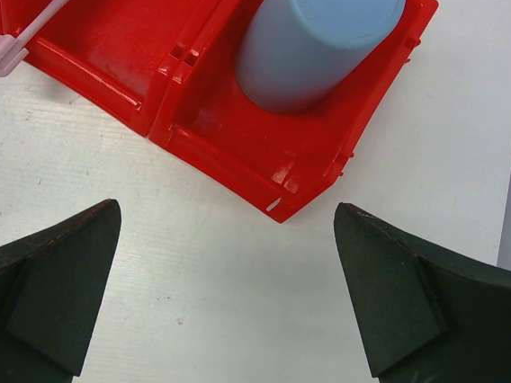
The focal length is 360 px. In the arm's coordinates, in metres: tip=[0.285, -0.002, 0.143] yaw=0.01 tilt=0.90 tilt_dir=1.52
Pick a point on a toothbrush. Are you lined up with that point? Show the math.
Toothbrush: at (5, 52)
Where the gripper would land if lowered vertically: (215, 193)
Gap right in the picture ≈ -0.139 m
Gap up in the picture ≈ 0.094 m
Picture right, in the arm's axes = (cos(yaw), sin(yaw)) = (cos(0.01), sin(0.01)) = (1.000, 0.010)
Picture up, in the arm's axes = (-sin(yaw), cos(yaw)) = (-0.010, 1.000)
Move = gap right * picture right + gap up * picture up = -0.139 * (1.000, 0.010) + 0.094 * (-0.010, 1.000) = (-0.140, 0.093) m
Goal = tip + move = (0.285, -0.002) + (-0.140, 0.093) = (0.145, 0.091) m
Length of the move = sqrt((-0.140)^2 + 0.093^2) = 0.168 m
Lined up (within 0.02 m)? 0.168 >= 0.02, so no
